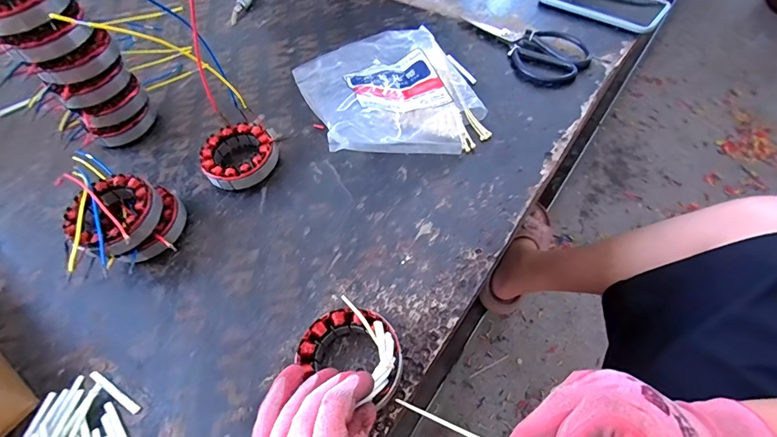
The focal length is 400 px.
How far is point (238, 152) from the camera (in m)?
0.474
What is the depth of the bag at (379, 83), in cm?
51.2
